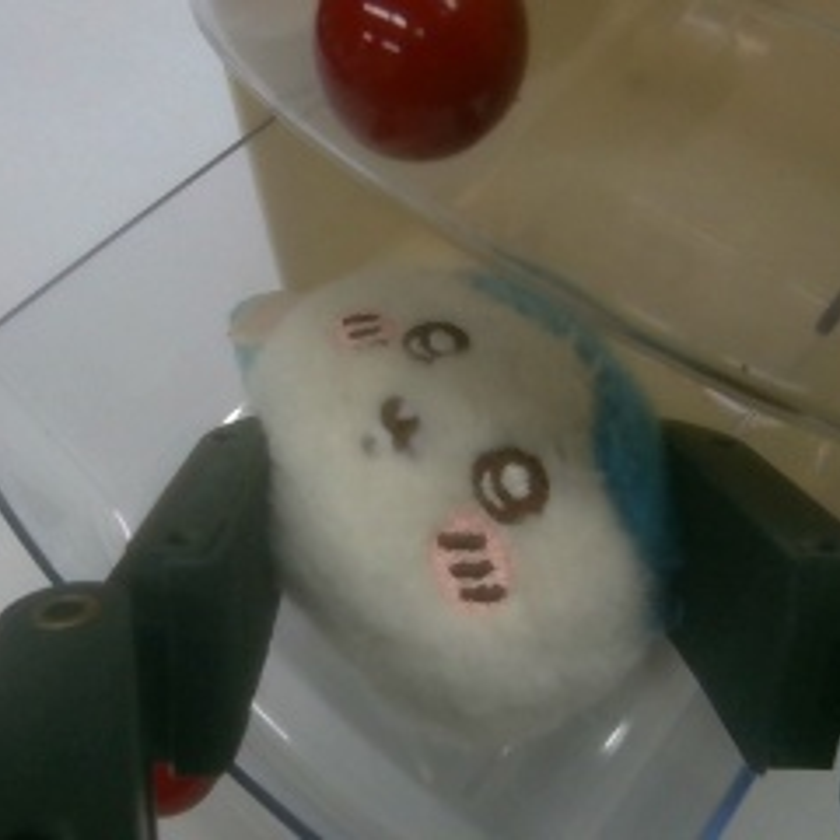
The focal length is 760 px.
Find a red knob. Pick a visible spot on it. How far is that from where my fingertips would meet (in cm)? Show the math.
Where the fingertips would meet: pixel (454, 464), depth ≈ 11.2 cm
Red knob: pixel (421, 64), depth ≈ 5.7 cm
Forward = object depth - fingertip depth = 5.7 - 11.2 = -5.5 cm
Right of the fingertips ≈ -0.7 cm
Down from the fingertips ≈ -3.3 cm
Straight-line distance = √(forward² + right² + down²) = √((-5.5)² + (-0.7)² + (-3.3)²) = 6.5 cm
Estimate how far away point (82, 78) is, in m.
0.274
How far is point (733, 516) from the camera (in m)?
0.074
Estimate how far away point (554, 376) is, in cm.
8.0
